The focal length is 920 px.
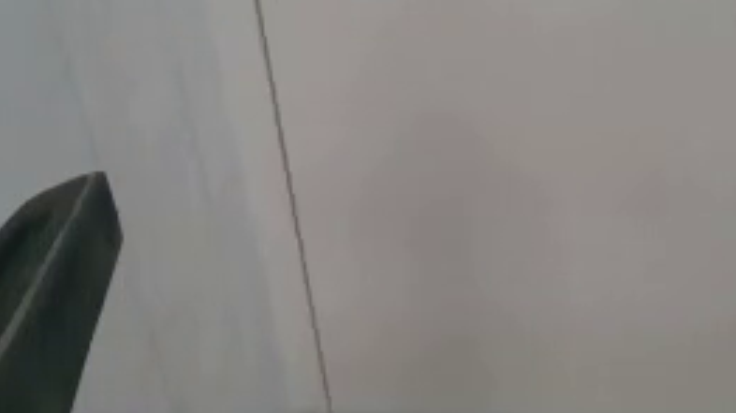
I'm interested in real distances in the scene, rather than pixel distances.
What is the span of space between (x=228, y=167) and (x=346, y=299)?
162 mm

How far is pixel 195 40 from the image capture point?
0.641m

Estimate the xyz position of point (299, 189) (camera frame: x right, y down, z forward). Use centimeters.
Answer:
(-5.4, -1.2, 72.8)

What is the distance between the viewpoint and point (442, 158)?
694 millimetres

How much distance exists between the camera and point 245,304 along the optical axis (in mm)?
736

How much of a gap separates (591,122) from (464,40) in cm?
11.0

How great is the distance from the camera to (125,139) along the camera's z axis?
55.6 centimetres

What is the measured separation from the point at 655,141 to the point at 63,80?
1.339 feet

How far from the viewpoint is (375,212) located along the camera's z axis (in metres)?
0.729

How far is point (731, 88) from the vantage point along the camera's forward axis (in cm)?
63.1

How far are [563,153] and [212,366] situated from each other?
12.01 inches

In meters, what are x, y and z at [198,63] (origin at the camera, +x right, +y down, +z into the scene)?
(-0.118, -0.099, 0.646)

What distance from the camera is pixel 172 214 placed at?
0.616 m

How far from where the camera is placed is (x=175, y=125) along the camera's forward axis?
617 millimetres

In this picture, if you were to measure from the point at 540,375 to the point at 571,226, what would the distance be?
0.526 feet

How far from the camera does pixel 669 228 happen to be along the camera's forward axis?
0.700m

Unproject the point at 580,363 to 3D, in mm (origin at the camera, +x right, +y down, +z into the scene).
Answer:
(185, 139, 787)
